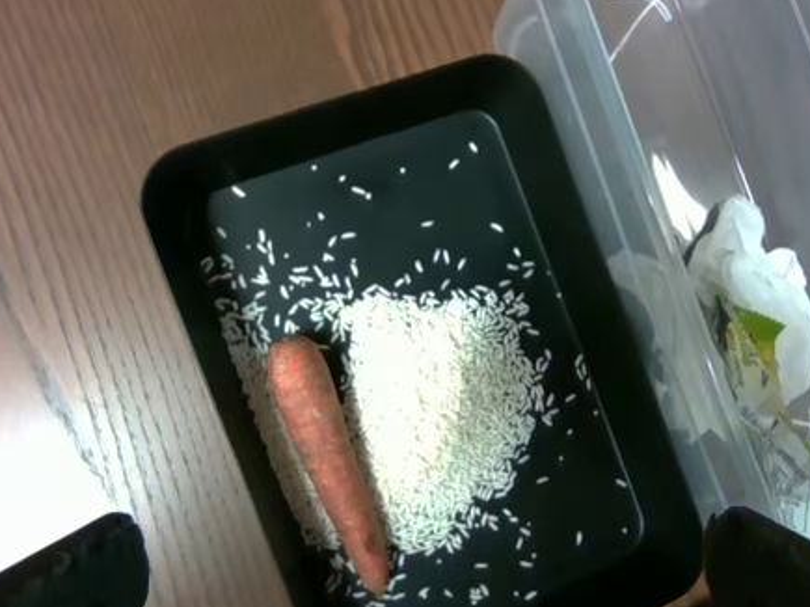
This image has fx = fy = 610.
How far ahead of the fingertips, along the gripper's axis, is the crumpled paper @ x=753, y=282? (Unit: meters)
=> approximately 0.217 meters
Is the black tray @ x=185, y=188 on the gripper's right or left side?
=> left
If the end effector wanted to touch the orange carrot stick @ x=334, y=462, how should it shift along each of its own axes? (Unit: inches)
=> left by 1.5 inches, down by 4.0 inches, forward by 5.8 inches
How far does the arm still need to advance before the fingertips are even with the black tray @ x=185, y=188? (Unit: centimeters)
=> approximately 21.2 centimeters
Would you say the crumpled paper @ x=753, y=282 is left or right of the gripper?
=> right
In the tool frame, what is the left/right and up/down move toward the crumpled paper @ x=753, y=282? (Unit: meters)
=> right by 0.170 meters, down by 0.041 meters
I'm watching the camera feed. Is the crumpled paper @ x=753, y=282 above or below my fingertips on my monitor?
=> above
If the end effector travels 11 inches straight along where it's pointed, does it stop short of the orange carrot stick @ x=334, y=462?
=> no
